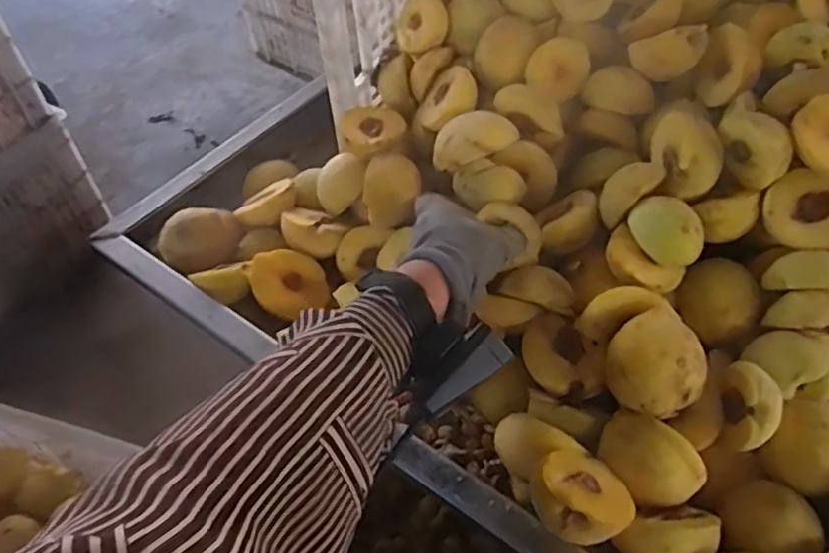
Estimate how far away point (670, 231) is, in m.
0.51
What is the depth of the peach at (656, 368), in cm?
48.8
